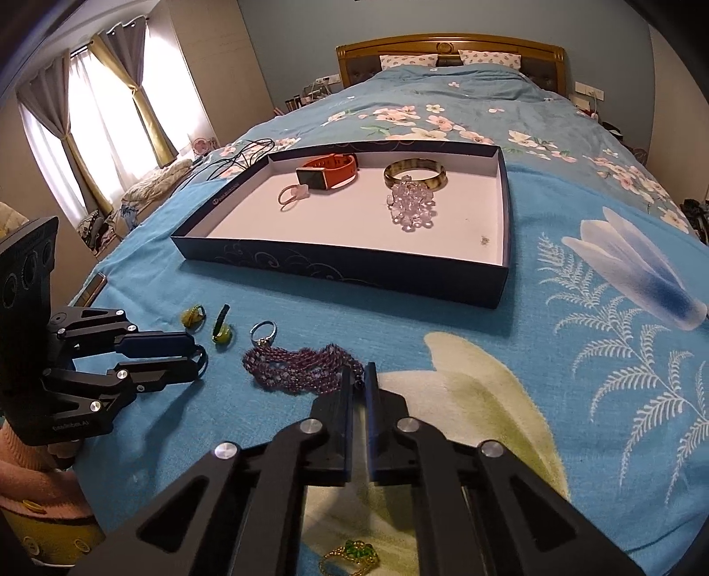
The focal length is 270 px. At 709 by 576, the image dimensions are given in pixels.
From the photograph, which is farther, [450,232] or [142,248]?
[142,248]

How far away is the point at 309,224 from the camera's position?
22.9 cm

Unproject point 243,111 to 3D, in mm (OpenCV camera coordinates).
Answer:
(-1103, -1925, 2001)

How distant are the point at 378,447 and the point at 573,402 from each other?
0.331ft

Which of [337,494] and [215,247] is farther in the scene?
[215,247]

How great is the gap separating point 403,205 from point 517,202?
0.334ft

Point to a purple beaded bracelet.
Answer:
(297, 368)

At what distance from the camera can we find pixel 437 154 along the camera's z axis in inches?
9.64

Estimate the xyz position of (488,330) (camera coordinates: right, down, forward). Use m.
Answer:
(0.070, 0.012, 0.133)

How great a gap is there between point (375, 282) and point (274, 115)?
3.142m

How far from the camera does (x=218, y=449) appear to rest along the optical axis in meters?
0.063

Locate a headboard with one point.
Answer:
(447, 48)

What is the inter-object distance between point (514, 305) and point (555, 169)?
47.0cm

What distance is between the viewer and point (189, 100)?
5.143 ft

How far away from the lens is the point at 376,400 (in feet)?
0.308

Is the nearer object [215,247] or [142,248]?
[215,247]

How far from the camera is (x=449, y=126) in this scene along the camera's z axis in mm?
582

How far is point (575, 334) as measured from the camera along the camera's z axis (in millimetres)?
116

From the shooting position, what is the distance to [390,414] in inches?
3.48
